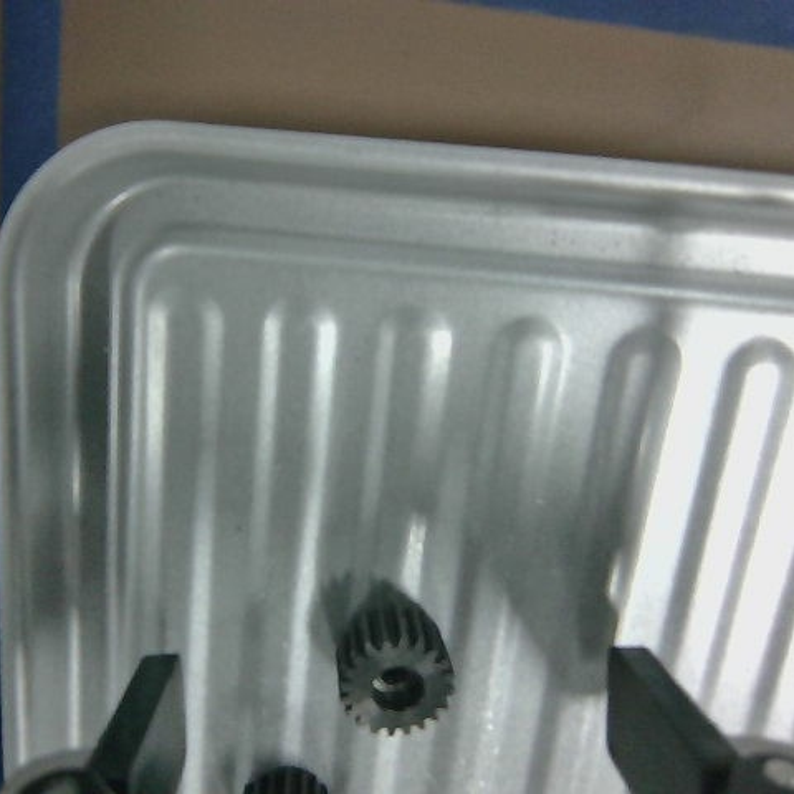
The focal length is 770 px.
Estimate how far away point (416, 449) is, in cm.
14.1
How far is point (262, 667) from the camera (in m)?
0.154
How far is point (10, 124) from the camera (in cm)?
13.2
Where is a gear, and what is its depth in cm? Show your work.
Position in the image: (394, 665)
Opposite edges: (365, 602), (414, 725)
Size in the image = √((414 - 365)² + (725 - 602)²) = 132 px
Physical size ≈ 2.4 cm
Distance = focal length × physical size / size in the image = 770 × 2.4 / 132 = 14.0 cm
